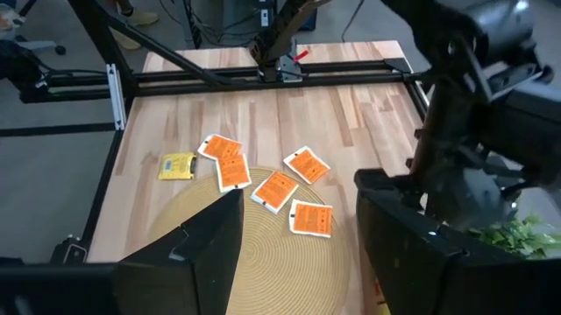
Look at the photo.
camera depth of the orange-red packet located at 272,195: 0.577 m
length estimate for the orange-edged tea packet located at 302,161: 0.083 m
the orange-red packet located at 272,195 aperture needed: 0.080 m
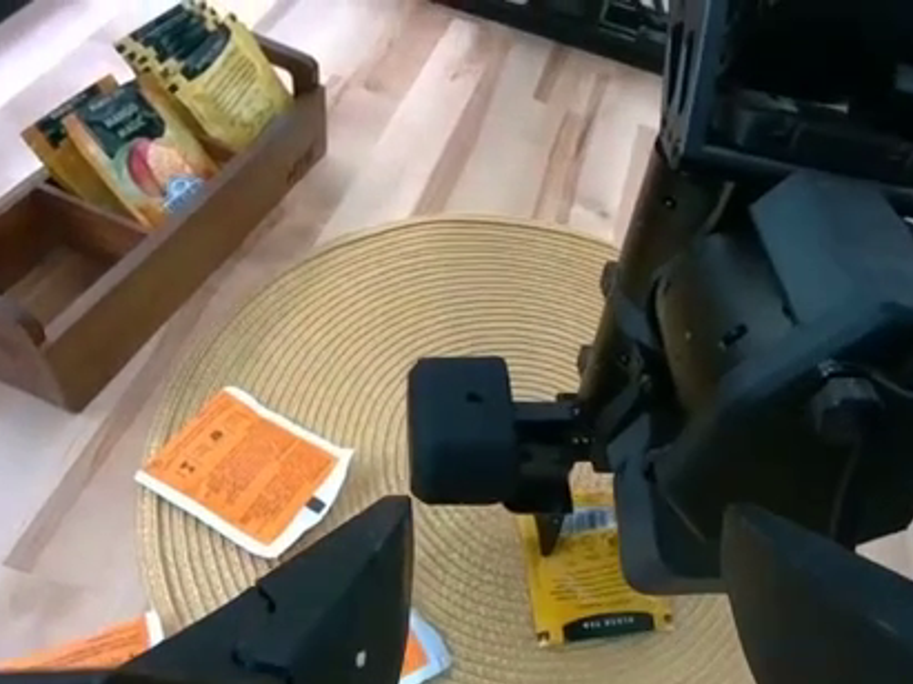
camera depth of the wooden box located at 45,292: 0.372 m
